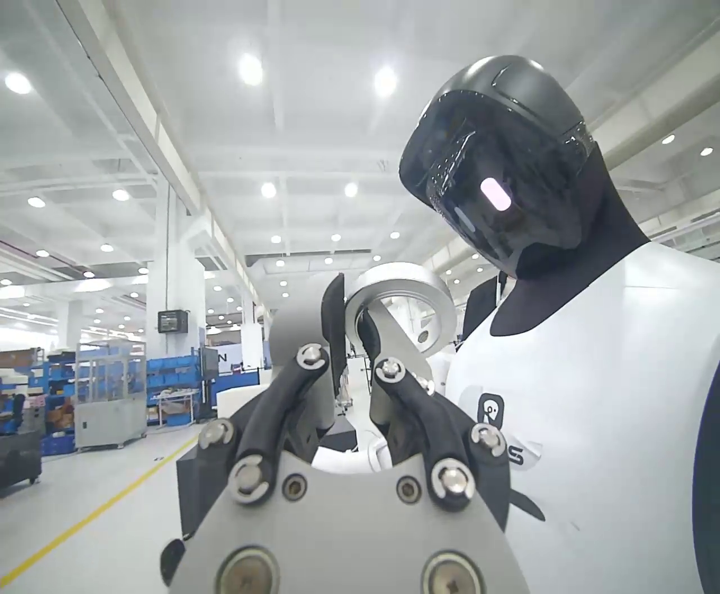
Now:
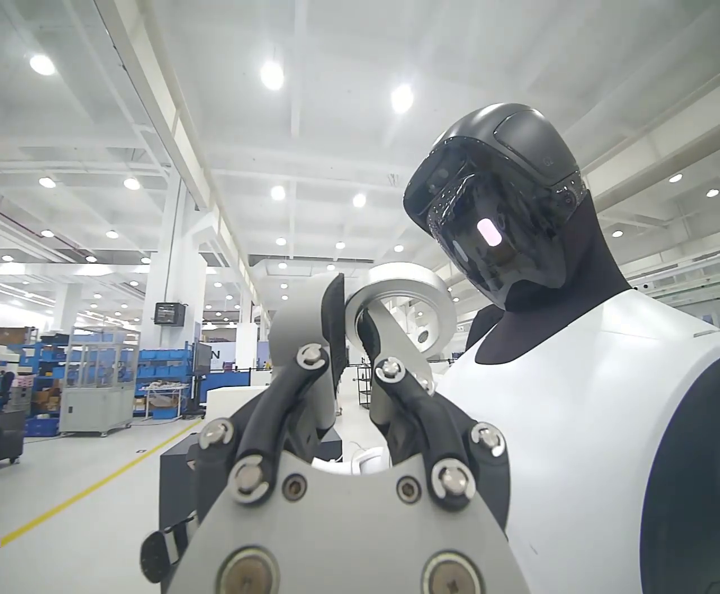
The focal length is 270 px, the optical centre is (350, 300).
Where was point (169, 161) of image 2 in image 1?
[156, 168]
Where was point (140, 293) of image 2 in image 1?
[142, 304]
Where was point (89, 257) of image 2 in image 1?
[86, 273]
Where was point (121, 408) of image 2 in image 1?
[135, 419]
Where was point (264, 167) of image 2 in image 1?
[252, 165]
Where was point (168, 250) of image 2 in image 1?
[164, 258]
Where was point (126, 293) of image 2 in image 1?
[128, 305]
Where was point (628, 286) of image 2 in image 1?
[646, 239]
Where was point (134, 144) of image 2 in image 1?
[119, 155]
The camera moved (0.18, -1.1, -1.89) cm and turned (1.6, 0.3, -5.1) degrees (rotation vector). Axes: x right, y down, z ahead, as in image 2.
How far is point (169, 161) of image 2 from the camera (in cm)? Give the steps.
Match in image 1: (156, 168)
Lens distortion: too large to triangulate
Depth ≈ 478.9 cm
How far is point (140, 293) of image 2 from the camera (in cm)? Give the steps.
Match in image 1: (142, 304)
Lens distortion: too large to triangulate
Depth ≈ 699.7 cm
